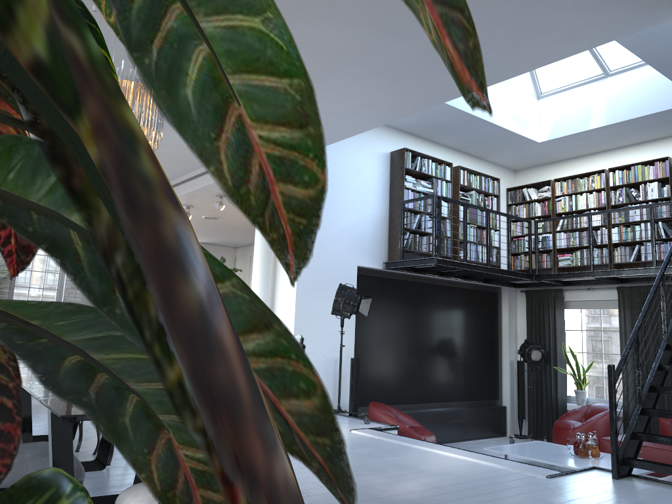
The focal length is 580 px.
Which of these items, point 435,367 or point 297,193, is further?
point 435,367

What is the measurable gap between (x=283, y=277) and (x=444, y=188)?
2.92m

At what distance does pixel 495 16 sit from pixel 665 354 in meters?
3.28

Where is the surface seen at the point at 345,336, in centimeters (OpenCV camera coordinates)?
(12, 140, 754)

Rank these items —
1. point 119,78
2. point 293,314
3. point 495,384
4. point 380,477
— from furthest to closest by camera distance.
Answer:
point 495,384, point 293,314, point 380,477, point 119,78

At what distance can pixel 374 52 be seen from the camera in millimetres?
4884

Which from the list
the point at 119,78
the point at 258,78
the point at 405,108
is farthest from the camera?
the point at 405,108

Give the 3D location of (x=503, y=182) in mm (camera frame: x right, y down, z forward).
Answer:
(2925, -801, 10142)

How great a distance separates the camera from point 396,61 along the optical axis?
5.02 meters

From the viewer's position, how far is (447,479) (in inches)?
161

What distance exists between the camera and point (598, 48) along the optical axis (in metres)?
7.92

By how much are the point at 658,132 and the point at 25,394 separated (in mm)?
8426

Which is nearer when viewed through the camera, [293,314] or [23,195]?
[23,195]

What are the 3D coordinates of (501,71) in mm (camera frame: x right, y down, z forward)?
(1451, -1385, 5113)

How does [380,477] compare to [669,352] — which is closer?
[380,477]

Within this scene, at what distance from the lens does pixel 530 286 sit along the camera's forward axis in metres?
9.77

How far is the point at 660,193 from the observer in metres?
8.14

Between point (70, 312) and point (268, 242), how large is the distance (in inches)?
12.2

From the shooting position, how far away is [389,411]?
23.1 ft

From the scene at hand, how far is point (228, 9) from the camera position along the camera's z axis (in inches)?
31.6

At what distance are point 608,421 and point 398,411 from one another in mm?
2972

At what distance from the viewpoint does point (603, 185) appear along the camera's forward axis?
8817 mm

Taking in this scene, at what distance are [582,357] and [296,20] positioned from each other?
719cm
